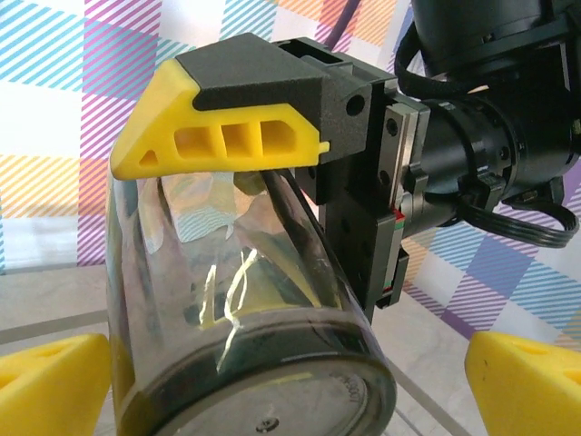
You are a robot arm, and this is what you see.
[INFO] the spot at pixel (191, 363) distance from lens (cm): 6.2
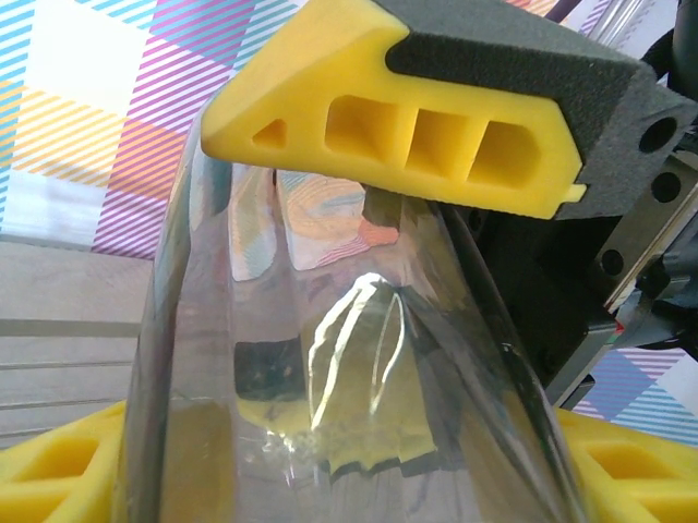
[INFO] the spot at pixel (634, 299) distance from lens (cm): 9.9
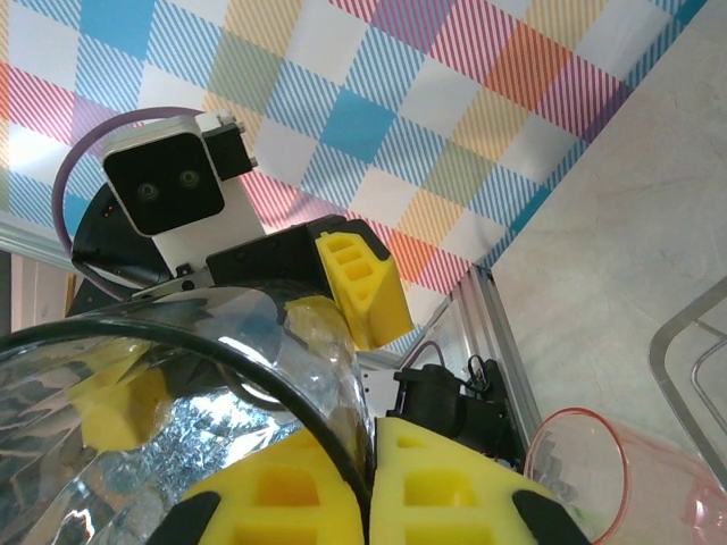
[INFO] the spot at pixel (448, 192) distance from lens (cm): 71.8
